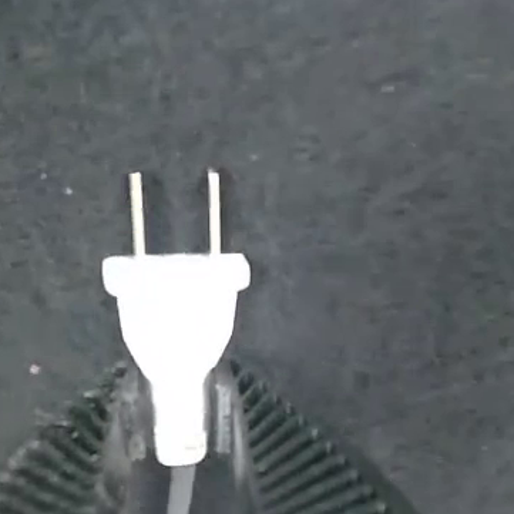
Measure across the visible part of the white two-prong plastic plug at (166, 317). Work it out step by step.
Real span: about 2.1 cm
Edges: (121, 331), (237, 296)
Span in pixels = sqrt((237 - 121)^2 + (331 - 296)^2) = 121 px
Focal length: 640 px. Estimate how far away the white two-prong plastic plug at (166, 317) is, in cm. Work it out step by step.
Depth = focal length * real span / span in pixels = 640 * 2.1 / 121 = 11.1 cm
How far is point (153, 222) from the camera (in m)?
0.111
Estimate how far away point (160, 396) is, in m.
0.114
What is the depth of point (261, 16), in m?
0.100
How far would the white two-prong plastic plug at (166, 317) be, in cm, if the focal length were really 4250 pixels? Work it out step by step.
Depth = focal length * real span / span in pixels = 4250 * 2.1 / 121 = 73.8 cm
